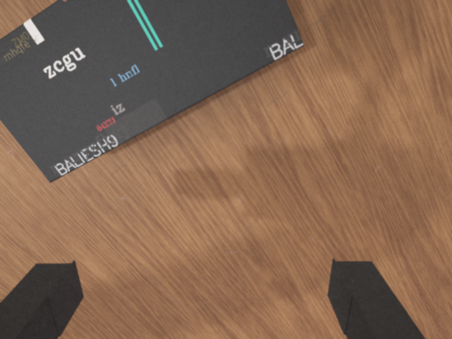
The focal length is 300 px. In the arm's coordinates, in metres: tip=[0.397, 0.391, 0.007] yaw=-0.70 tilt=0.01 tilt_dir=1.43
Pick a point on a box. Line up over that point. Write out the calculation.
Box: pixel (127, 69)
Going straight down, the gripper lands at: (215, 179)
Error right in the picture ≈ -0.036 m
Error up in the picture ≈ 0.077 m
Picture right, in the arm's axes = (cos(yaw), sin(yaw)) = (cos(-0.70), sin(-0.70)) = (0.765, -0.644)
Picture up, in the arm's axes = (-sin(yaw), cos(yaw)) = (0.644, 0.765)
Move = error right · picture right + error up · picture up = -0.036 · (0.765, -0.644) + 0.077 · (0.644, 0.765) = (0.022, 0.082) m
Goal = tip + move = (0.397, 0.391) + (0.022, 0.082) = (0.419, 0.473) m
Length of the move = √(0.022² + 0.082²) = 0.085 m
Lined up before the move (within 0.02 m)? 0.085 ≥ 0.02, so no
